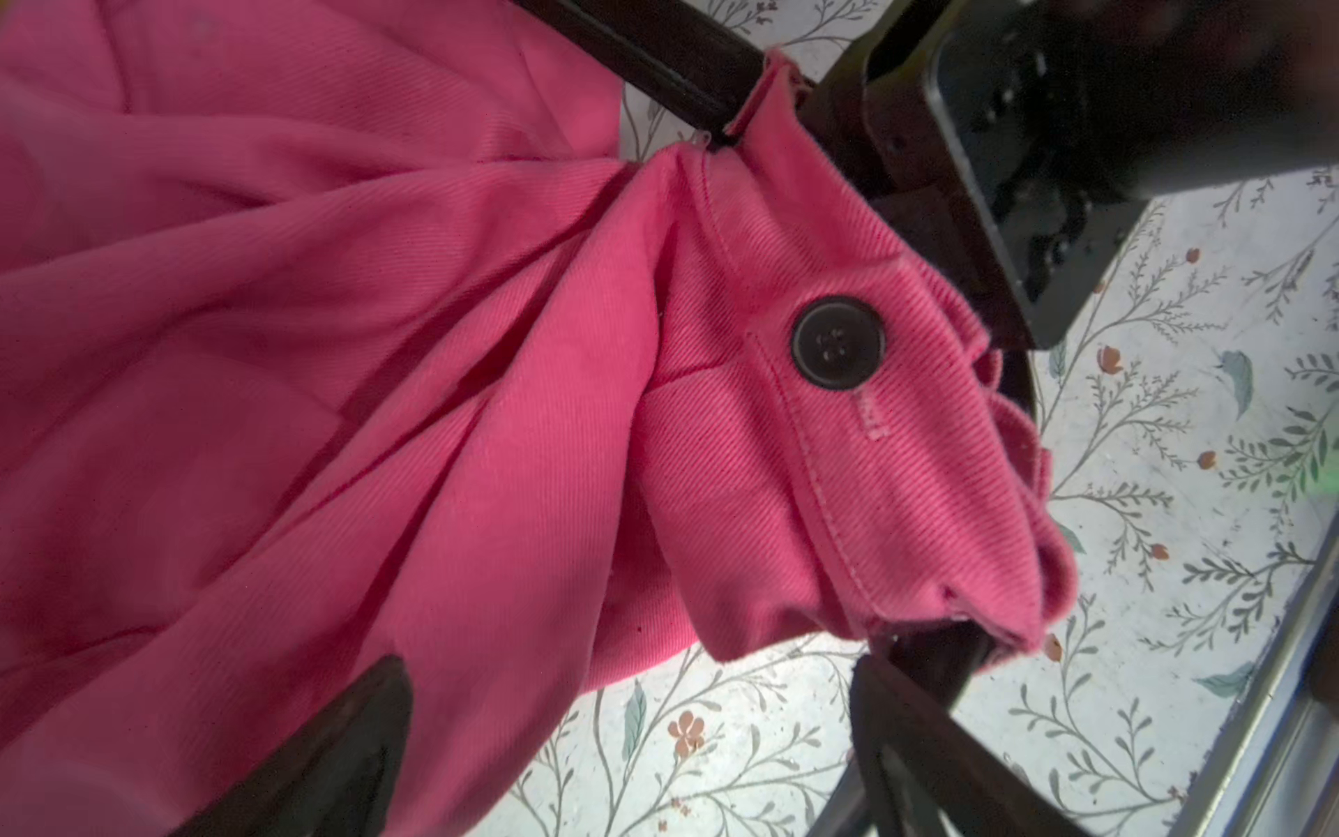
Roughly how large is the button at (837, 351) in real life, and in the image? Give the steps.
Actual span ≈ 1.8 cm
Edges: (837, 296), (837, 390)
Apparent span = 390 − 296 = 94 px
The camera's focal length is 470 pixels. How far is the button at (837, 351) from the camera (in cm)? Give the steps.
Depth = focal length × actual span / apparent span = 470 × 1.8 / 94 = 9.0 cm
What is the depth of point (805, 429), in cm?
10.4
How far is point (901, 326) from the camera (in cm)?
9.1
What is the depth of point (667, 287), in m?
0.129
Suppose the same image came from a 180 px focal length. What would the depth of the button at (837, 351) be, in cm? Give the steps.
Depth = focal length × actual span / apparent span = 180 × 1.8 / 94 = 3.4 cm
